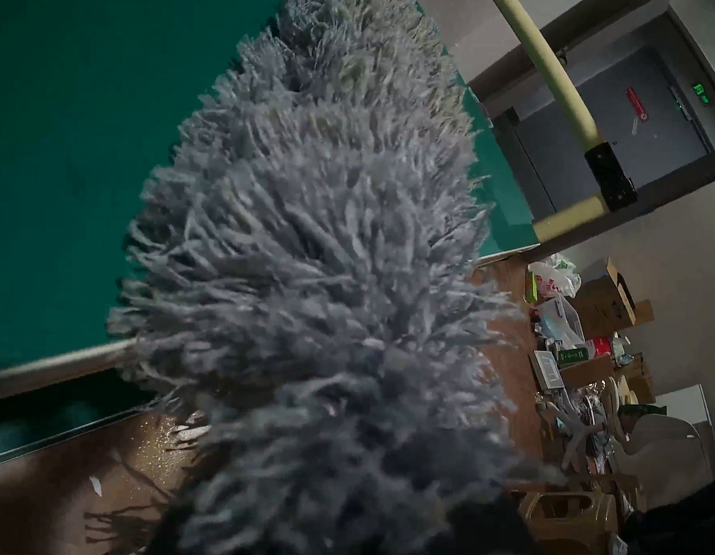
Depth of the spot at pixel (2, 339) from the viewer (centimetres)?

Its depth is about 8.0 cm.

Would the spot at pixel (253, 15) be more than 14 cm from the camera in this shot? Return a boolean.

True

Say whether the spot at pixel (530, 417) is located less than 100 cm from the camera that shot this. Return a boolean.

False

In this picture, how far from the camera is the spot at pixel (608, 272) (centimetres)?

308.4 cm or so.

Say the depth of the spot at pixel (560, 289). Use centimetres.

305.0 cm from the camera.

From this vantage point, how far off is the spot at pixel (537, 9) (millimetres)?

Maybe 2699 mm.

